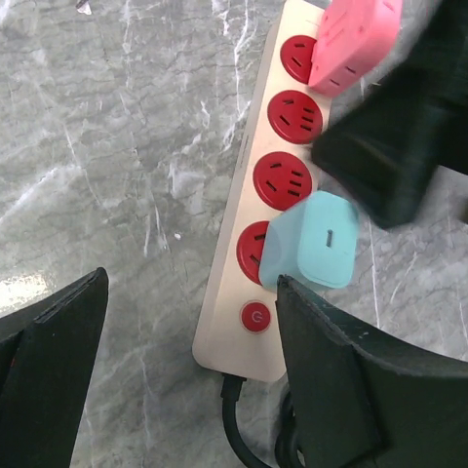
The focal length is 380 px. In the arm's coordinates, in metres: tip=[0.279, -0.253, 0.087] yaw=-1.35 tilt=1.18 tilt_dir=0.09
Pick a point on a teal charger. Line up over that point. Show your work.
Teal charger: pixel (310, 243)
Going straight down, the gripper lands at: (156, 300)
Error right in the image ≈ 0.053 m
Error up in the image ≈ 0.020 m
Image right, in the arm's axes = (cos(yaw), sin(yaw)) = (cos(-1.35), sin(-1.35)) = (0.219, -0.976)
Image up, in the arm's axes = (-sin(yaw), cos(yaw)) = (0.976, 0.219)
Move = error right × image right + error up × image up = 0.053 × (0.219, -0.976) + 0.020 × (0.976, 0.219) = (0.031, -0.047) m
Goal = tip + move = (0.279, -0.253) + (0.031, -0.047) = (0.310, -0.300) m
Distance to move = √(0.031² + (-0.047)²) = 0.056 m
Already lined up (within 0.02 m)? 0.056 ≥ 0.02, so no
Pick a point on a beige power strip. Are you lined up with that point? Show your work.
Beige power strip: pixel (237, 338)
Going straight down, the gripper lands at: (156, 300)
Error right in the image ≈ 0.038 m
Error up in the image ≈ -0.021 m
Image right, in the arm's axes = (cos(yaw), sin(yaw)) = (cos(-1.35), sin(-1.35)) = (0.219, -0.976)
Image up, in the arm's axes = (-sin(yaw), cos(yaw)) = (0.976, 0.219)
Move = error right × image right + error up × image up = 0.038 × (0.219, -0.976) + (-0.021) × (0.976, 0.219) = (-0.012, -0.042) m
Goal = tip + move = (0.279, -0.253) + (-0.012, -0.042) = (0.267, -0.295) m
Distance to move = √((-0.012)² + (-0.042)²) = 0.044 m
Lined up (within 0.02 m)? 0.044 ≥ 0.02, so no
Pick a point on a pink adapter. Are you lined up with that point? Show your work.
Pink adapter: pixel (358, 31)
Going straight down, the gripper lands at: (156, 300)
Error right in the image ≈ 0.088 m
Error up in the image ≈ 0.140 m
Image right, in the arm's axes = (cos(yaw), sin(yaw)) = (cos(-1.35), sin(-1.35)) = (0.219, -0.976)
Image up, in the arm's axes = (-sin(yaw), cos(yaw)) = (0.976, 0.219)
Move = error right × image right + error up × image up = 0.088 × (0.219, -0.976) + 0.140 × (0.976, 0.219) = (0.156, -0.055) m
Goal = tip + move = (0.279, -0.253) + (0.156, -0.055) = (0.435, -0.308) m
Distance to move = √(0.156² + (-0.055)²) = 0.165 m
Lined up (within 0.02 m)? 0.165 ≥ 0.02, so no
